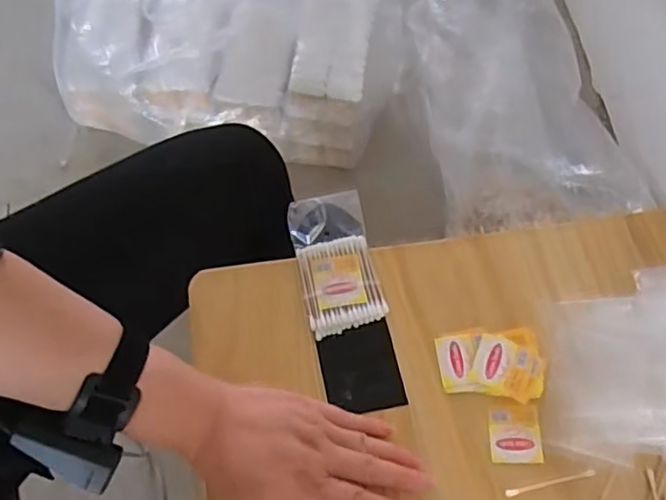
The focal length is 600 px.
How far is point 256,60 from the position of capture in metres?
1.033

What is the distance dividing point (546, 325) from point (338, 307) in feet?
0.577

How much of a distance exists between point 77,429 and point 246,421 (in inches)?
4.28

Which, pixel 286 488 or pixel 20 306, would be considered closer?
pixel 20 306

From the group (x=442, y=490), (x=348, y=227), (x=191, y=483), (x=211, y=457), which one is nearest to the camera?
(x=211, y=457)

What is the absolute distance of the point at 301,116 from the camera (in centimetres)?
97.4

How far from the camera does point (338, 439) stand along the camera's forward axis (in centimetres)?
43.2

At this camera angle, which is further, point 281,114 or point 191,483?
point 281,114

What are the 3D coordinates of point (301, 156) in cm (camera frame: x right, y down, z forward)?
(-5.7, -17.0, 108.9)

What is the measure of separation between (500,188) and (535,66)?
0.650 ft

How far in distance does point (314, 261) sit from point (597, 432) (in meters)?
0.259

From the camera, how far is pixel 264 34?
1020 mm

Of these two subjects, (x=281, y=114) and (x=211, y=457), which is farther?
(x=281, y=114)

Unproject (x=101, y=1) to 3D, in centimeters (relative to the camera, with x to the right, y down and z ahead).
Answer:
(-40.0, -43.0, 103.8)

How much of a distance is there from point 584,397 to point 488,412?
8.0 centimetres

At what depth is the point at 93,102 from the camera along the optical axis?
3.282ft

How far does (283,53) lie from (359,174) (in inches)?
10.33

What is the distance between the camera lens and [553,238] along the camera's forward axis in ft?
1.702

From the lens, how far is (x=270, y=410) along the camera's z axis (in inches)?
16.86

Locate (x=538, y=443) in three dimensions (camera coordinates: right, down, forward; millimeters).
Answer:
(158, 149, 462)

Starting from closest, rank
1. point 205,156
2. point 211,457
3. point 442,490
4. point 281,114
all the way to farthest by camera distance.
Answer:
point 211,457 → point 442,490 → point 205,156 → point 281,114

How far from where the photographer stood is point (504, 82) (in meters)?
0.966

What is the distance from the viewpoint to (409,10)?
1069 millimetres
